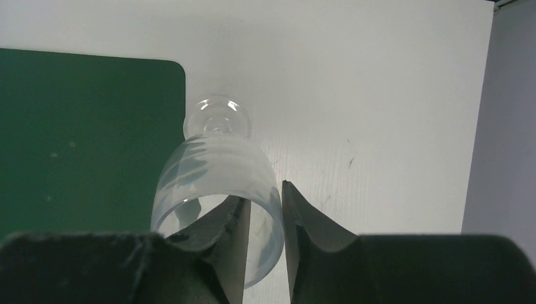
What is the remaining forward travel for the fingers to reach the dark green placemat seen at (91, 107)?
5 in

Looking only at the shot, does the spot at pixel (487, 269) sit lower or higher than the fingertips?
lower

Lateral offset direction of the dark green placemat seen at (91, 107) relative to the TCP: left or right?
left

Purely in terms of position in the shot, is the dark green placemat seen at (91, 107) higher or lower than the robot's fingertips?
higher

